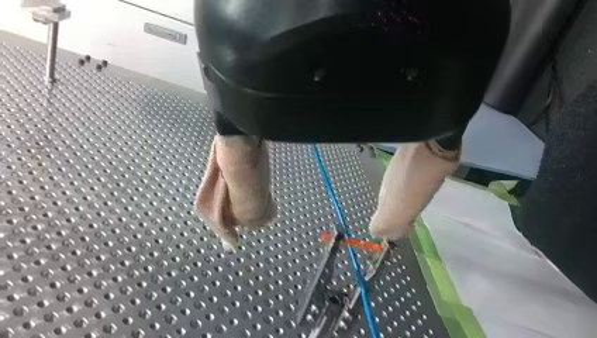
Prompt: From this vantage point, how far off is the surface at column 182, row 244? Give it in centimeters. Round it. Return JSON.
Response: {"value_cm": 42}

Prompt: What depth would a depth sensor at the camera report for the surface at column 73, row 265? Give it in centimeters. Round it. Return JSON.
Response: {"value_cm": 35}

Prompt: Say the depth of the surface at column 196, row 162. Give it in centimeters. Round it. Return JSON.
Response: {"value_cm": 57}

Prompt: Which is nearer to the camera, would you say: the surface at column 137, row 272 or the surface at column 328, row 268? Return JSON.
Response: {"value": "surface at column 328, row 268"}

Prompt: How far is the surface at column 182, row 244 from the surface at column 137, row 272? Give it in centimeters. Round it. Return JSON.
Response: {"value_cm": 6}

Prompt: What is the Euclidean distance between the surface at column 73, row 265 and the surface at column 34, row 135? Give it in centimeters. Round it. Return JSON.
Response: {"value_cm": 22}

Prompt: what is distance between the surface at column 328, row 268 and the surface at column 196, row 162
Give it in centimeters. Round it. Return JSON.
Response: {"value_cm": 40}

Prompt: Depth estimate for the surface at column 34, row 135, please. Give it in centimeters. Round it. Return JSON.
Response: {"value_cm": 49}

